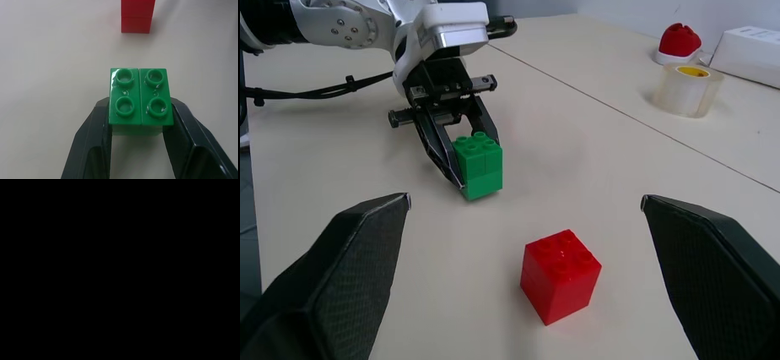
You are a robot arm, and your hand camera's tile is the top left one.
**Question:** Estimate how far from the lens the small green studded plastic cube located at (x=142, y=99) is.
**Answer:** 7.7cm.

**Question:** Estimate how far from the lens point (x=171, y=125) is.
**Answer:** 7.2cm.

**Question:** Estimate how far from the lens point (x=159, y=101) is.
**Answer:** 7.5cm.

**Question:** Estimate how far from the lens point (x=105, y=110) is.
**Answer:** 7.6cm.

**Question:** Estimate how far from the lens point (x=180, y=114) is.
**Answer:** 7.1cm.

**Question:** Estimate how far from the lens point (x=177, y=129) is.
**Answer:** 6.8cm.

